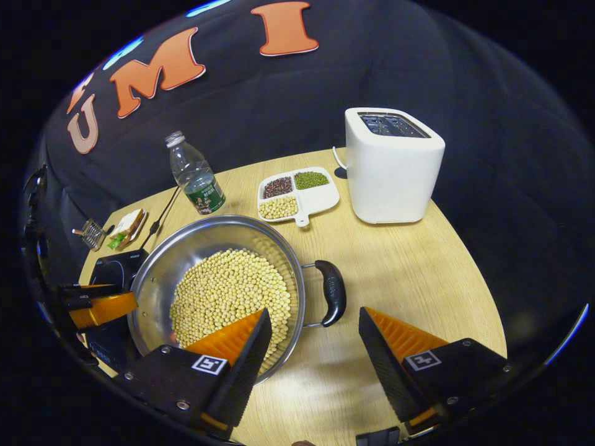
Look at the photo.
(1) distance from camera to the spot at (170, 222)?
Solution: Looks like 43.5 centimeters.
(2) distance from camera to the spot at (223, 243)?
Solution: Looks like 30.0 centimeters.
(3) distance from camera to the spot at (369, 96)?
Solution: Looks like 46.0 centimeters.
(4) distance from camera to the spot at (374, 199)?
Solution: Looks like 26.8 centimeters.
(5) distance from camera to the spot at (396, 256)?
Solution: Looks like 25.9 centimeters.
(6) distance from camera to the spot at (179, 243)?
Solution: Looks like 28.4 centimeters.
